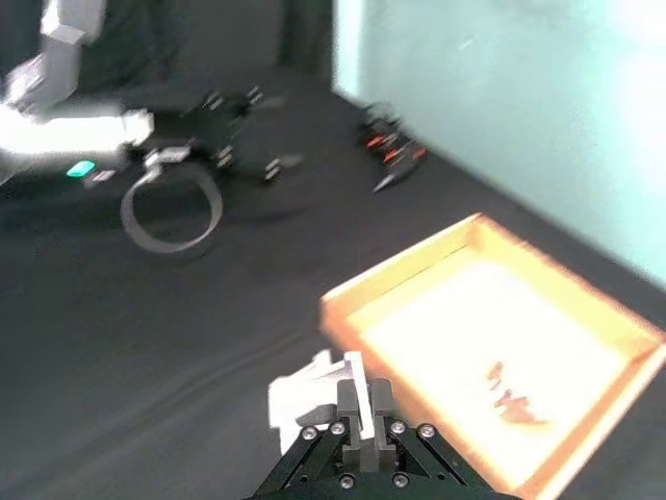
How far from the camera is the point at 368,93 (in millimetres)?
1117

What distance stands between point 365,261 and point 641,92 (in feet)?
1.737

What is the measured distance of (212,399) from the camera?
30.2 centimetres

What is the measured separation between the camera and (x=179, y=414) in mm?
292

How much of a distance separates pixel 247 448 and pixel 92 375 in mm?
134

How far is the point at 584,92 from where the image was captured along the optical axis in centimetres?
67.3

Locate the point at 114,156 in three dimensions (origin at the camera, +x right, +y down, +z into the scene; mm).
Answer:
(-179, -77, 335)

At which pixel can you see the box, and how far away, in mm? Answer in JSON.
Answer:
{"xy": [416, 273], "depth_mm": 412}

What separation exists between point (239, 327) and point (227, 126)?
0.594 feet

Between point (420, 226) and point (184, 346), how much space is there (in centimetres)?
28.6

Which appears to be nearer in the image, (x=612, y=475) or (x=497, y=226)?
(x=612, y=475)

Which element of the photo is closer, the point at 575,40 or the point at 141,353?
the point at 141,353

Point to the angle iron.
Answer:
(311, 386)

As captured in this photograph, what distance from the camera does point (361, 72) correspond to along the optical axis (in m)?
1.107

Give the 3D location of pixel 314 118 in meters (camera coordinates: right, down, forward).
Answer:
(-0.028, -0.215, 0.663)

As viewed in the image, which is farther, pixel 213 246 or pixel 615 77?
pixel 615 77

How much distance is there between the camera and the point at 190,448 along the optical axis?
276 millimetres

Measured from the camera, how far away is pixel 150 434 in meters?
0.280

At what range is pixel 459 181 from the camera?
554mm
